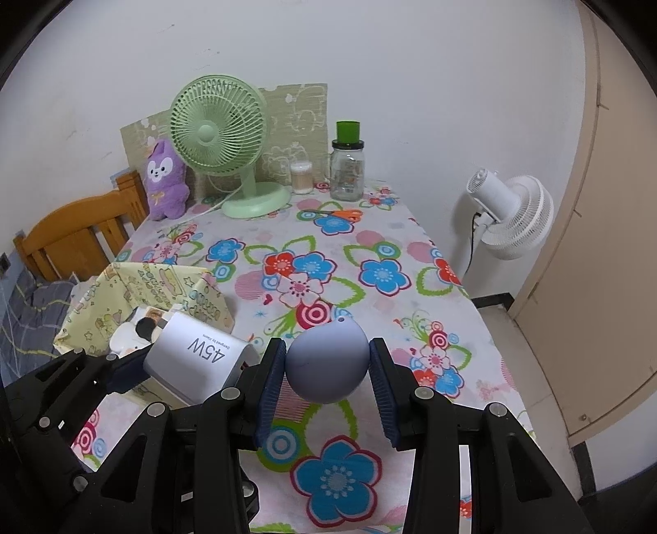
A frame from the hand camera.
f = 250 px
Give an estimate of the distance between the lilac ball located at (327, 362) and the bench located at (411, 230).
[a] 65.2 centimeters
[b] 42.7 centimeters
[b]

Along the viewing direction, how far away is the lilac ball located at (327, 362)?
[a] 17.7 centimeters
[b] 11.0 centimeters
[b]

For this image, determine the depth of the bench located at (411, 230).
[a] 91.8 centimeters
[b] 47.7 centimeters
[b]

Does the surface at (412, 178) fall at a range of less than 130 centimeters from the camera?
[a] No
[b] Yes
[b]

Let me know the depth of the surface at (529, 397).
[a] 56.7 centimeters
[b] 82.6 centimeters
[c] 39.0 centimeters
[b]

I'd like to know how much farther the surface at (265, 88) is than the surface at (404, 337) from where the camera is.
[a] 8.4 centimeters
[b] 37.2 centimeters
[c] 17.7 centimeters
[c]

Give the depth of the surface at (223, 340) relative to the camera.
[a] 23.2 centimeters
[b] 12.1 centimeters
[b]

